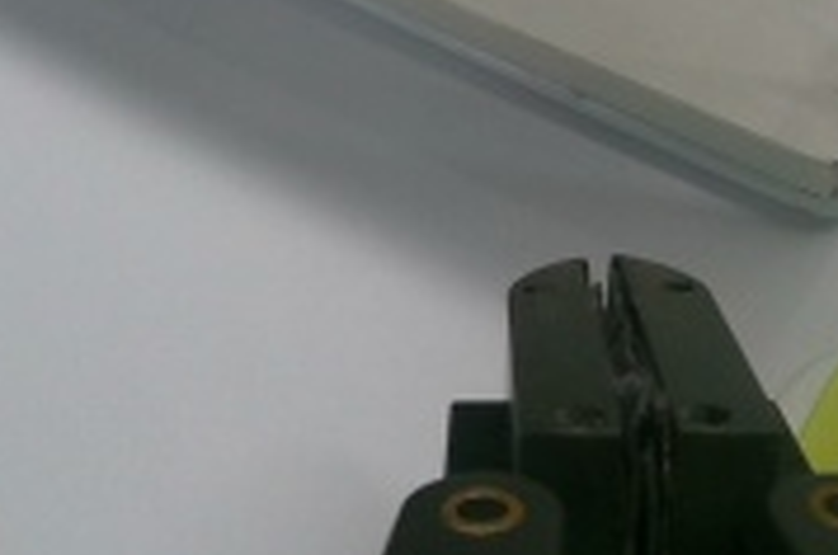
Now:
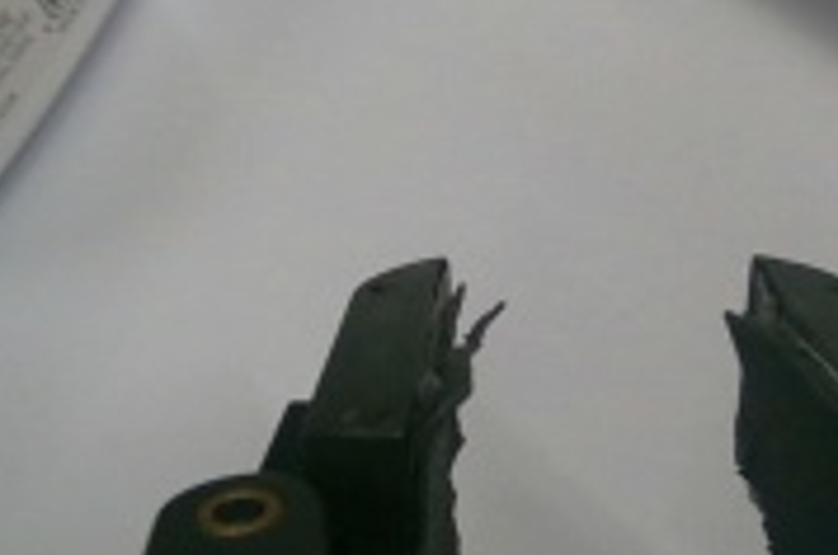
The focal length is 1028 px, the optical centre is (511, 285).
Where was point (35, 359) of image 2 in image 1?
out of view
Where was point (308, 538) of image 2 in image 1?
on the gripper
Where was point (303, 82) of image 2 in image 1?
out of view
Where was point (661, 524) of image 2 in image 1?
out of view
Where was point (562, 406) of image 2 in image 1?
out of view
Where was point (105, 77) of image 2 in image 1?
out of view
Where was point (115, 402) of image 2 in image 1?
out of view
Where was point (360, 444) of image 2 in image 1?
on the gripper
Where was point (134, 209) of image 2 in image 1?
out of view
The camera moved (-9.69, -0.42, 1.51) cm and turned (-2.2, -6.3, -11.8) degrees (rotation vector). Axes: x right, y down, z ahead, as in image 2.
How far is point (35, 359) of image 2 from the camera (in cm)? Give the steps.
Same point in image 1: out of view, so can't triangulate
Estimated depth ≈ 17.6 cm
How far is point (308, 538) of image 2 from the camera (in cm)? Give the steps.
Same point in image 1: it moves with the camera, so can't triangulate
Estimated depth ≈ 6.6 cm
